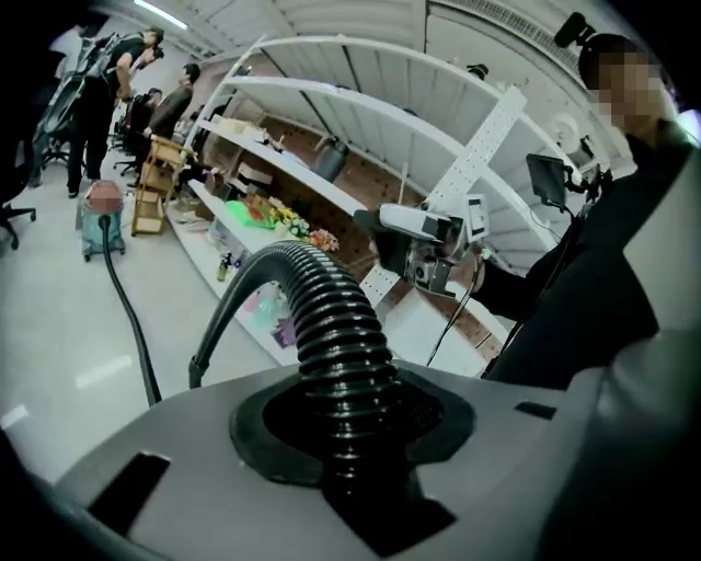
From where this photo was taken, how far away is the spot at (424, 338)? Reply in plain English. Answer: Relative to the camera, the spot at (424, 338) sits at a depth of 67.0 centimeters.
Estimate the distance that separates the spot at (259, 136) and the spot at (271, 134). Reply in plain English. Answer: From the spot at (259, 136) to the spot at (271, 134) it is 82.6 centimeters.
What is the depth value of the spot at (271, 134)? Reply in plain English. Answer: The estimated depth of the spot at (271, 134) from the camera is 132.0 centimeters.
